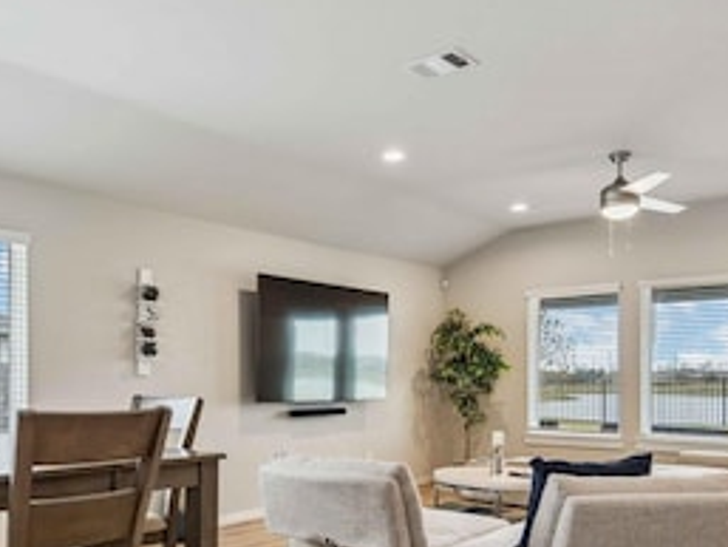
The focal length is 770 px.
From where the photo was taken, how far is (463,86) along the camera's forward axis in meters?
4.28

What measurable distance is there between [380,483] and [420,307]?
16.9ft

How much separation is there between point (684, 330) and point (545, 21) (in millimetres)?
4485

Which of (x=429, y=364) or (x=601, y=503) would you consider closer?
(x=601, y=503)

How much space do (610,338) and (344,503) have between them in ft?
16.3

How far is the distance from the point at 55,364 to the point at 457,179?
3310 millimetres

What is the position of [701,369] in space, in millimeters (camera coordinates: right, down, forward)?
(2840, 900, 7128)

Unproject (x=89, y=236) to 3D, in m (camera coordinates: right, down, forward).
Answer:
(-1.83, -0.23, 4.92)

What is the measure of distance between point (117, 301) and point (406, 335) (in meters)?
3.59

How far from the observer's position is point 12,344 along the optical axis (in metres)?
4.38

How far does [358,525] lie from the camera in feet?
10.4

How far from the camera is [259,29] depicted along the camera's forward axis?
346 centimetres

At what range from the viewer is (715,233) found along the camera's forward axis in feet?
23.5

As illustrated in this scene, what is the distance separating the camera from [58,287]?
15.3ft

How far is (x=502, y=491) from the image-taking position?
4991 millimetres

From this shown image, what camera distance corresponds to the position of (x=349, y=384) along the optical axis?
272 inches

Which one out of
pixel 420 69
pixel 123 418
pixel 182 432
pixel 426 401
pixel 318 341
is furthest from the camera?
pixel 426 401

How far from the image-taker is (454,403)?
324 inches

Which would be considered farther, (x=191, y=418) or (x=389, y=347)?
(x=389, y=347)

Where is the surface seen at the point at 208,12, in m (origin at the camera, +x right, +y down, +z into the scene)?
(-0.66, -1.04, 3.26)

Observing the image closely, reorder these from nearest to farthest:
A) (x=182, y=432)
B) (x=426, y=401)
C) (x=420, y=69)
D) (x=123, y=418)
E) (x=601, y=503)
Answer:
(x=123, y=418) → (x=601, y=503) → (x=182, y=432) → (x=420, y=69) → (x=426, y=401)

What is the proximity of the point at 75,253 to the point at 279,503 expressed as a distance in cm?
235

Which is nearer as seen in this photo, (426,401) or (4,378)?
(4,378)
